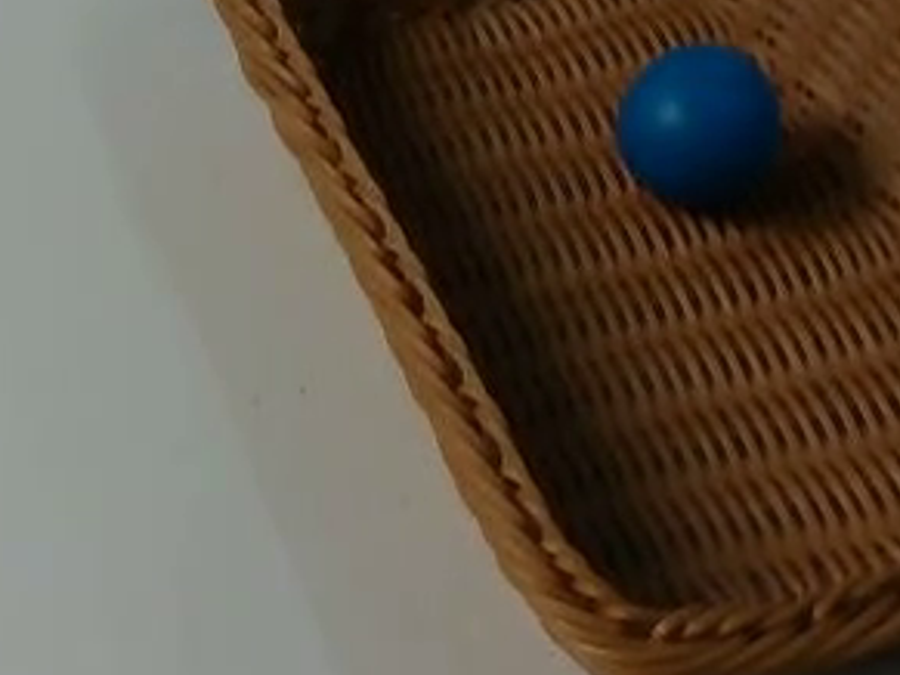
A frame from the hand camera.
Does the ball lie within pixel columns 0 to width / 2? no
Between saying the ball is on the photo's right and saying it is on the photo's left, which is the mistake, the first or the second? the second
